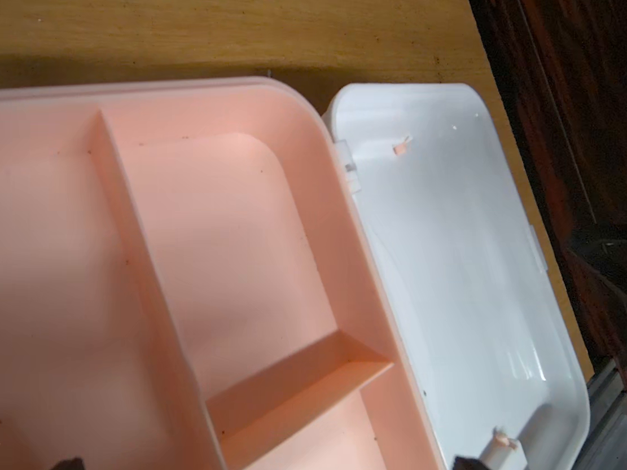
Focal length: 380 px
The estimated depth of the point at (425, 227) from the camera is 0.246 meters.
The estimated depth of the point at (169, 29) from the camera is 0.268 meters.
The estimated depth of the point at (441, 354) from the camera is 0.222 meters.
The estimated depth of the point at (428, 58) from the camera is 0.471 meters.
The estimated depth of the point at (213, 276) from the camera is 0.162 meters.
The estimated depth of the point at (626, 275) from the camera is 0.246 meters.
